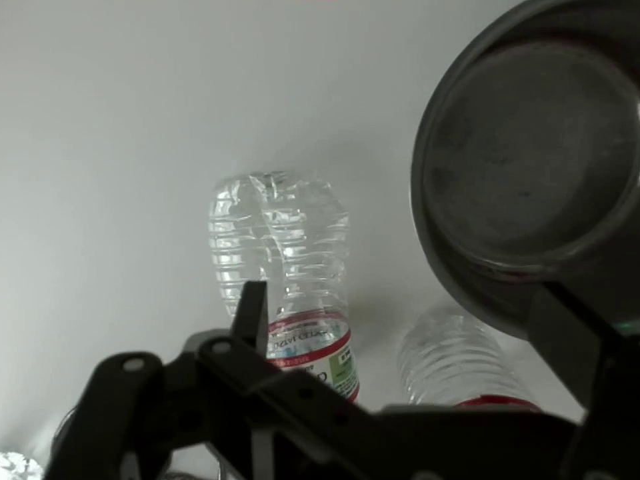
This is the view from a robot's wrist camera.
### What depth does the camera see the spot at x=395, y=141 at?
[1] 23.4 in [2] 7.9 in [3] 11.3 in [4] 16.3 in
3

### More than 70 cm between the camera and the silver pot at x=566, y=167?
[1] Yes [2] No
2

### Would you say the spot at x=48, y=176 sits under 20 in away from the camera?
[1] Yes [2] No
1

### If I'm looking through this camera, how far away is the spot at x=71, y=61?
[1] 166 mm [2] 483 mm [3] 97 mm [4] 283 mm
4

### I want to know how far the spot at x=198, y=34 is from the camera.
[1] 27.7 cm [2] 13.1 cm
1

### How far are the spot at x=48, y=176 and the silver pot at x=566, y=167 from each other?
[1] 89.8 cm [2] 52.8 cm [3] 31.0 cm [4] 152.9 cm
3

